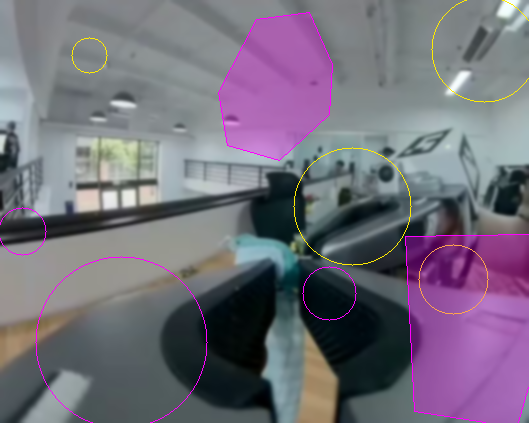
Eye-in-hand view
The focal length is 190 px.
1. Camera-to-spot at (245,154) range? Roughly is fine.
~608 centimetres.
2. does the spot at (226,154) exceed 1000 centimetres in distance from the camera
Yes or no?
No.
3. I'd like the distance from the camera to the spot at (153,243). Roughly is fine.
~71 centimetres.
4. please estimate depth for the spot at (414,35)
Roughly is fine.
~184 centimetres.
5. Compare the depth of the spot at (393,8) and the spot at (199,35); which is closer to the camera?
The spot at (393,8).
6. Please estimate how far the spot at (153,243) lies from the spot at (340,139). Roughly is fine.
~559 centimetres.
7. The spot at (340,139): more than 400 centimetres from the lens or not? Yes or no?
Yes.
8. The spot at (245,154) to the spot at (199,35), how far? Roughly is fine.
~369 centimetres.
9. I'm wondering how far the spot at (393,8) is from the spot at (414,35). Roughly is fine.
~99 centimetres.
